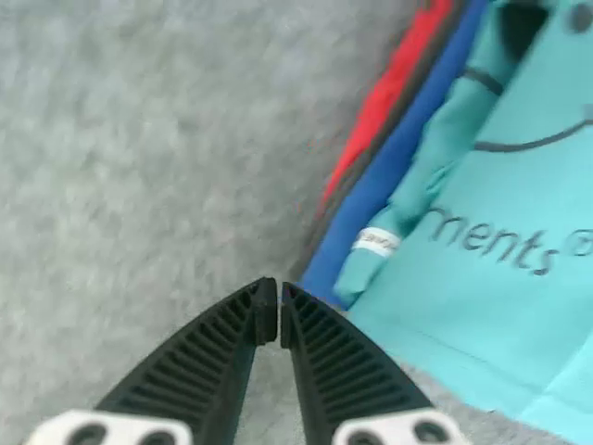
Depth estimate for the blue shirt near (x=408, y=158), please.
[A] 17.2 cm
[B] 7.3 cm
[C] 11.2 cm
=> [A]
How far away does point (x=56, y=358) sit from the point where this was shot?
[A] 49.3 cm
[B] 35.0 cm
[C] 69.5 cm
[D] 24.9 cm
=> [D]
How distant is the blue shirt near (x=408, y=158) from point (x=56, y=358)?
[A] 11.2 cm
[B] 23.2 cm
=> [B]
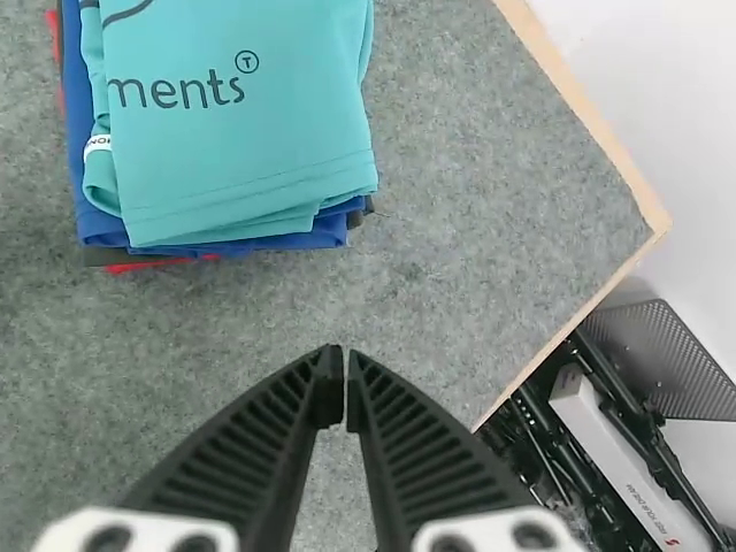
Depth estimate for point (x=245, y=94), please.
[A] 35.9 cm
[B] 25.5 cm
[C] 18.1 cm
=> [B]
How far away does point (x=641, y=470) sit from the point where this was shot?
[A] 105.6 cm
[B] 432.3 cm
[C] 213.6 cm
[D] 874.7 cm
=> [A]
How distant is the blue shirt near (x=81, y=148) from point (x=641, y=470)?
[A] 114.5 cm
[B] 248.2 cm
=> [A]
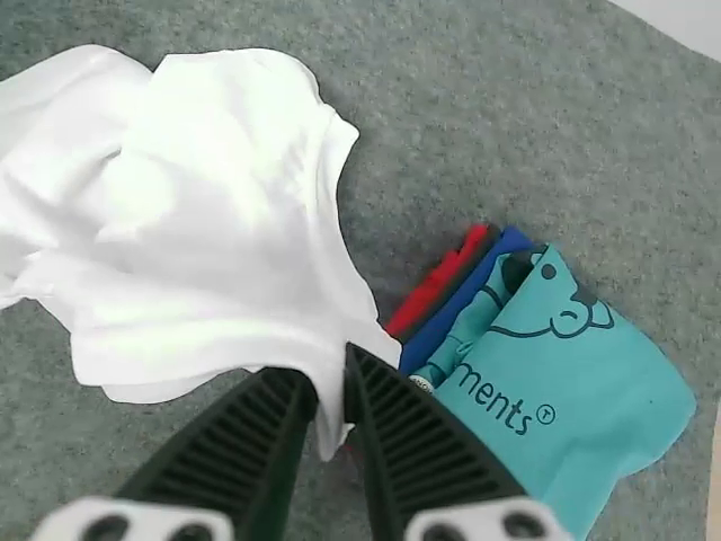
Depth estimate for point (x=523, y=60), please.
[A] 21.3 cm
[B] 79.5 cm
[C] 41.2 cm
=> [C]
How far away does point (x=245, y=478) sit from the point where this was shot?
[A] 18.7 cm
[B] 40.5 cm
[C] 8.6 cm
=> [C]
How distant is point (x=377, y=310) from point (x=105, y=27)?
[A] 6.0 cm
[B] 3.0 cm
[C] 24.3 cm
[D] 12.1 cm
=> [C]
